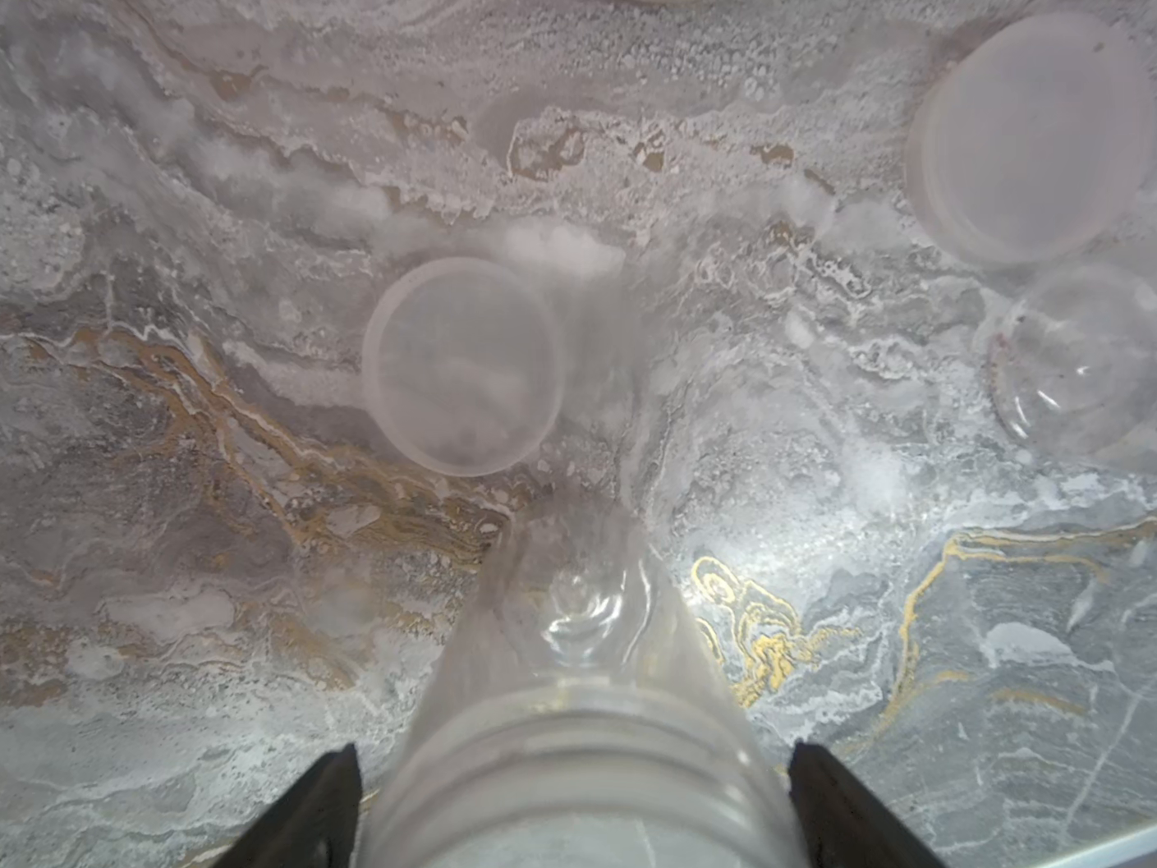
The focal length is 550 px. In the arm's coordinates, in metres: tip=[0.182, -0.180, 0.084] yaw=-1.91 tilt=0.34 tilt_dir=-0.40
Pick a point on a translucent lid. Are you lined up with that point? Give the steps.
Translucent lid: at (462, 365)
Where the gripper would land: (569, 603)
Offset right in the image ~ -0.030 m
Offset up in the image ~ 0.068 m
Image right, in the arm's axes = (cos(yaw), sin(yaw)) = (cos(-1.91), sin(-1.91)) = (-0.333, -0.943)
Image up, in the arm's axes = (-sin(yaw), cos(yaw)) = (0.943, -0.333)
Move = offset right * image right + offset up * image up = -0.030 * (-0.333, -0.943) + 0.068 * (0.943, -0.333) = (0.074, 0.006) m
New position = tip + move = (0.182, -0.180) + (0.074, 0.006) = (0.256, -0.174) m
Length of the move = sqrt(0.074**2 + 0.006**2) = 0.074 m
Lined up (within 0.02 m)? 0.074 >= 0.02, so no
